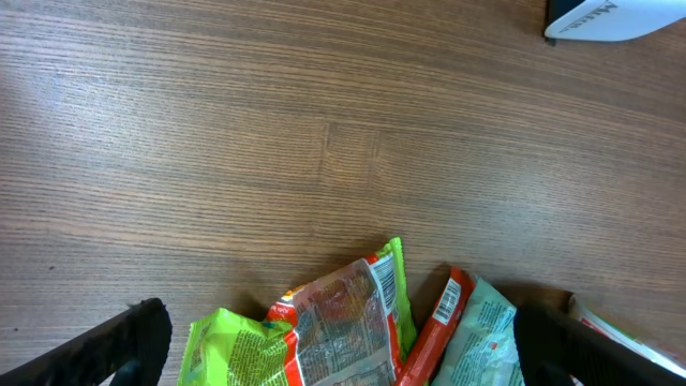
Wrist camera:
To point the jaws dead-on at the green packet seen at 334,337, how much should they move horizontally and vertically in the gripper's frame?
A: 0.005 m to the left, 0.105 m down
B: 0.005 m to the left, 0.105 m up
A: 0.005 m to the left, 0.105 m down
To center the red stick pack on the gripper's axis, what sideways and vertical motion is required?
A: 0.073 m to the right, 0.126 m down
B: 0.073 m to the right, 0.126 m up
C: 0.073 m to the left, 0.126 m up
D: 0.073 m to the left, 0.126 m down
A: 0.073 m to the right, 0.126 m down
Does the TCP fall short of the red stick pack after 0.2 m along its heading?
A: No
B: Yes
A: No
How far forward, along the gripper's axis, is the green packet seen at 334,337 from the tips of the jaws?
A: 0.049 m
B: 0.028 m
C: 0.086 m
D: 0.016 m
C: 0.086 m
